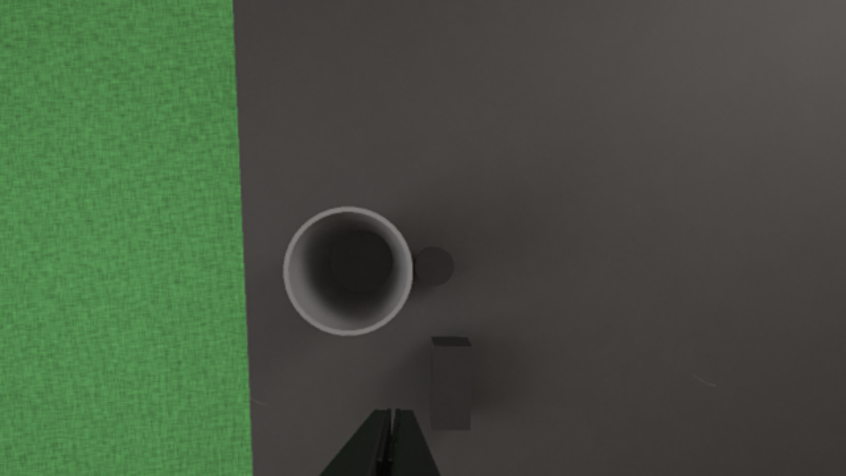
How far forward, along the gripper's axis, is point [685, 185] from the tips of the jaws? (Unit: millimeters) 321
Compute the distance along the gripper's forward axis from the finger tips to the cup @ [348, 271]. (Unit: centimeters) 30.5
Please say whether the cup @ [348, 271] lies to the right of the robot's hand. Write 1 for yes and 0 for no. 0
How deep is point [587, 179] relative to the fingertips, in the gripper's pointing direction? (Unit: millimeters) 318
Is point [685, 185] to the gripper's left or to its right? right
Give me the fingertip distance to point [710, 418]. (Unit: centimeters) 41.6
